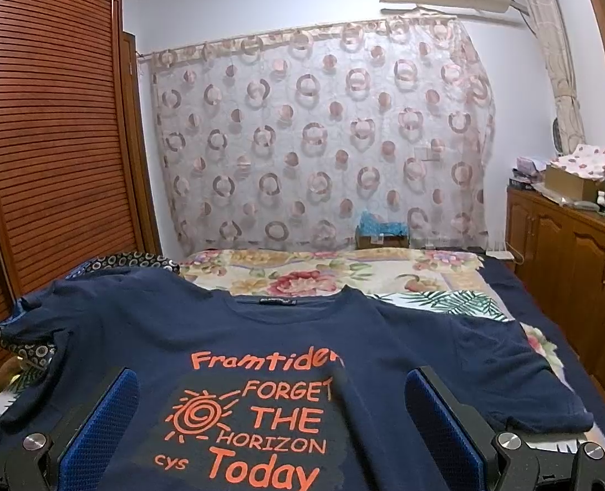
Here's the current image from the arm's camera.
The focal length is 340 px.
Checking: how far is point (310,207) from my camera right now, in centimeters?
about 214.7 centimeters
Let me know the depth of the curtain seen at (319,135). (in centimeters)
about 202.8 centimeters
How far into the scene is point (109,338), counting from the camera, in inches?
about 15.2 inches
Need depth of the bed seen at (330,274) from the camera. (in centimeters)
about 131.5 centimeters
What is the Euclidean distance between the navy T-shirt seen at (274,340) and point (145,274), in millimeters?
about 237 millimeters
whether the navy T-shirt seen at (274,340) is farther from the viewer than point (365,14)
no
